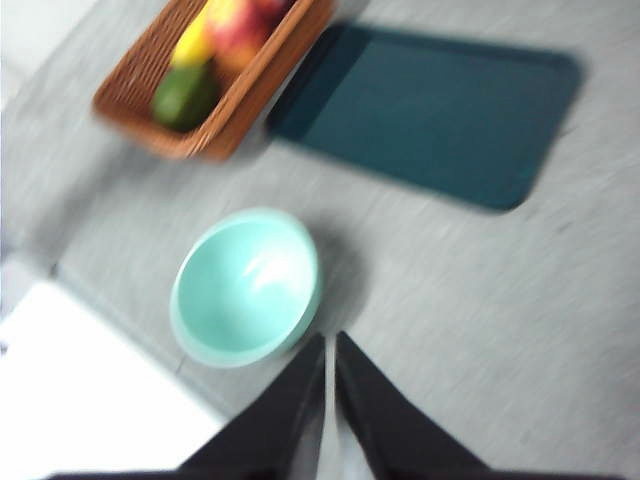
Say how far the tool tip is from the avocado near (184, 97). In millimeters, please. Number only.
425

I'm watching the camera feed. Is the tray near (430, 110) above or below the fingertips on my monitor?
above

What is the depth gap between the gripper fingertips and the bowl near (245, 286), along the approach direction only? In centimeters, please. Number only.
25.4

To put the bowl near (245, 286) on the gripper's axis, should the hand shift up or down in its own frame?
down

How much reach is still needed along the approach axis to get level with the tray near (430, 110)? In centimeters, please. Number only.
32.1

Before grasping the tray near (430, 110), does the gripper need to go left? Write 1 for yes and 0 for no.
0

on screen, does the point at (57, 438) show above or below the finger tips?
below

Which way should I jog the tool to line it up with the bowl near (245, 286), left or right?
left

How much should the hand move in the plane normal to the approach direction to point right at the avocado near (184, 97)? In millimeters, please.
151 left, then 38 up

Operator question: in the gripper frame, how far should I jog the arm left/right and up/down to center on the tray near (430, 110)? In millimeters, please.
93 right, then 32 up

